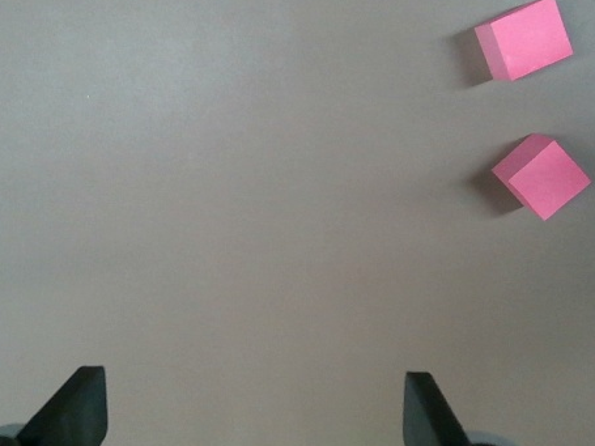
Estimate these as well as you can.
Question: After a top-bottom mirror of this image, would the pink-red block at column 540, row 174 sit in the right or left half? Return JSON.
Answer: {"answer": "right"}

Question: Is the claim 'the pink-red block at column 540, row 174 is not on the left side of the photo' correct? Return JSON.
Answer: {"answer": "yes"}

